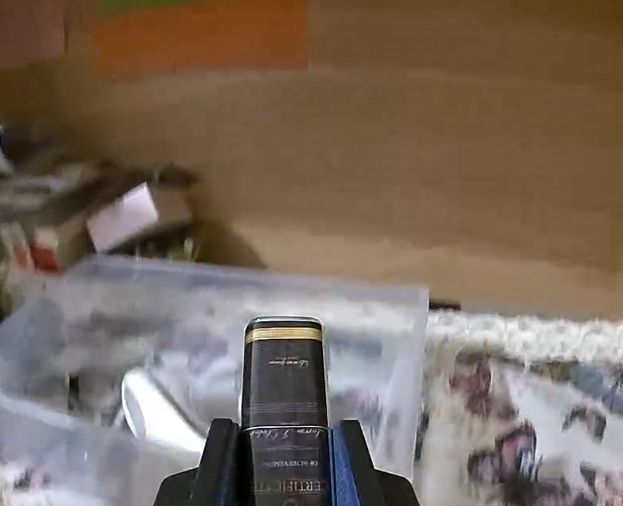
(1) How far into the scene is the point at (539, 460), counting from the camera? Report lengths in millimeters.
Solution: Roughly 252 mm from the viewpoint.
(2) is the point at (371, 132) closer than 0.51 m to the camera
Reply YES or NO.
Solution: YES.
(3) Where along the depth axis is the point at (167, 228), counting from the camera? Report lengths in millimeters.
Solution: Depth: 417 mm.
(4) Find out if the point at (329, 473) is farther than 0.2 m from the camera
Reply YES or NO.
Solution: NO.
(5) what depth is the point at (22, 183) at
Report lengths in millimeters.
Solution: 370 mm from the camera.
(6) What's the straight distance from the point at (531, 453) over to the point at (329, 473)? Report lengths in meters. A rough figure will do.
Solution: Estimated: 0.21 m.
